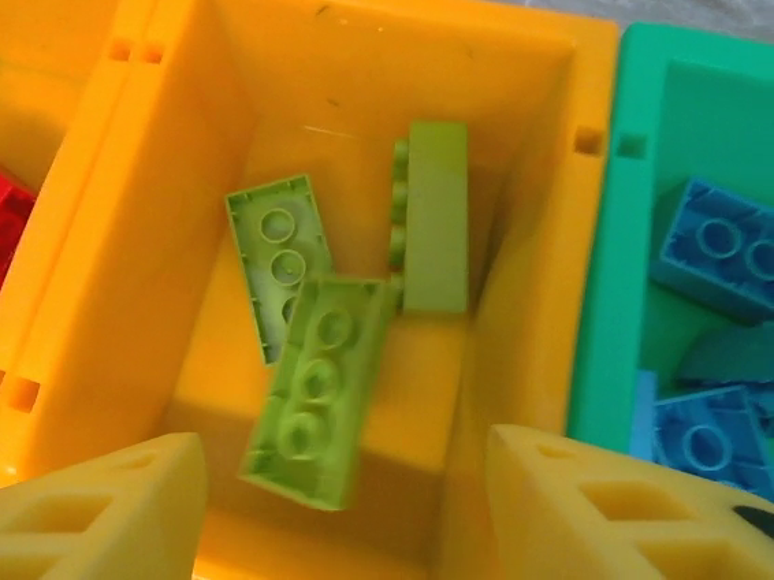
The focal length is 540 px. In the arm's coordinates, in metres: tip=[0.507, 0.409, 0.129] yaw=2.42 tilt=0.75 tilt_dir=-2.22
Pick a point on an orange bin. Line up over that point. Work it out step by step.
Orange bin: at (271, 70)
Spot straight below the gripper: (358, 440)
Error right in the image ≈ -0.024 m
Error up in the image ≈ 0.116 m
Image right, in the arm's axes = (cos(yaw), sin(yaw)) = (cos(2.42), sin(2.42)) = (-0.751, 0.661)
Image up, in the arm's axes = (-sin(yaw), cos(yaw)) = (-0.661, -0.751)
Move = error right × image right + error up × image up = -0.024 × (-0.751, 0.661) + 0.116 × (-0.661, -0.751) = (-0.059, -0.103) m
Goal = tip + move = (0.507, 0.409) + (-0.059, -0.103) = (0.448, 0.306) m
Distance to move = √((-0.059)² + (-0.103)²) = 0.119 m
Lined up before moving (within 0.02 m)? 0.119 ≥ 0.02, so no
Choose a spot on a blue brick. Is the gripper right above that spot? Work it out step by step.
Blue brick: at (714, 234)
Spot straight below the gripper: (358, 440)
Error right in the image ≈ 0.119 m
Error up in the image ≈ 0.062 m
Image right, in the arm's axes = (cos(yaw), sin(yaw)) = (cos(2.42), sin(2.42)) = (-0.751, 0.661)
Image up, in the arm's axes = (-sin(yaw), cos(yaw)) = (-0.661, -0.751)
Move = error right × image right + error up × image up = 0.119 × (-0.751, 0.661) + 0.062 × (-0.661, -0.751) = (-0.130, 0.032) m
Goal = tip + move = (0.507, 0.409) + (-0.130, 0.032) = (0.377, 0.441) m
Distance to move = √((-0.130)² + 0.032²) = 0.134 m
Lined up (within 0.02 m)? 0.134 ≥ 0.02, so no
